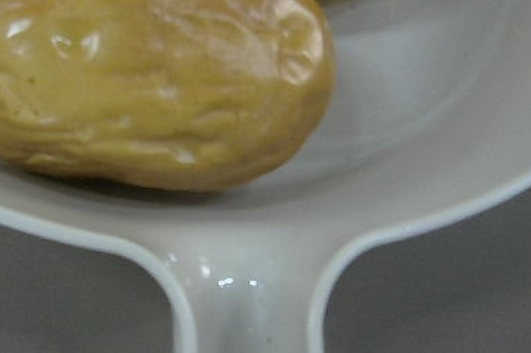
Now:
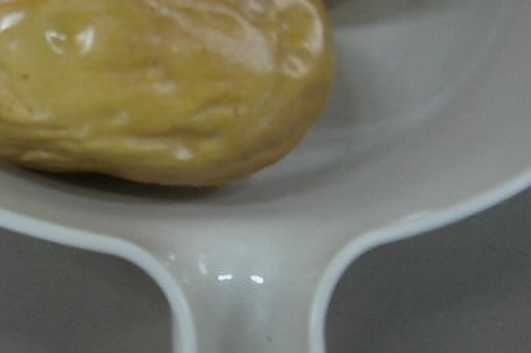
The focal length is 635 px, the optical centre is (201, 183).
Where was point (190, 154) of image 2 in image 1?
[191, 158]
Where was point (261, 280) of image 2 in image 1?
[261, 281]
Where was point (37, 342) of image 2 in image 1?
[41, 341]
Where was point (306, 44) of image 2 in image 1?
[306, 51]
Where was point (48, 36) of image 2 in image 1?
[54, 41]
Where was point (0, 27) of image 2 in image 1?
[8, 33]
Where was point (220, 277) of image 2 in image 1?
[221, 278]
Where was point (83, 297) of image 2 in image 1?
[86, 298]
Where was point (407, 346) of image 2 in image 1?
[402, 350]
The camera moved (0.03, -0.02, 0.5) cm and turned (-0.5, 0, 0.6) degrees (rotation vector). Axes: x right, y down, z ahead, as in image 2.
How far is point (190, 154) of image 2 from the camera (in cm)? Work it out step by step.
Match in image 1: (191, 158)
Lens distortion: small
Without the rotation = (191, 158) rotated by (0.5, 0, -0.6) degrees = (191, 153)
Disparity in x = 191 - 190 = 1 px, too small to triangulate
Depth by eye ≈ 14.3 cm
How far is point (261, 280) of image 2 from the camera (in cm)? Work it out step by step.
Match in image 1: (261, 281)
Lens distortion: small
Without the rotation = (261, 281) rotated by (0.5, 0, -0.6) degrees = (262, 275)
Disparity in y = 275 - 280 = -5 px, too small to triangulate
Depth by eye ≈ 13.7 cm
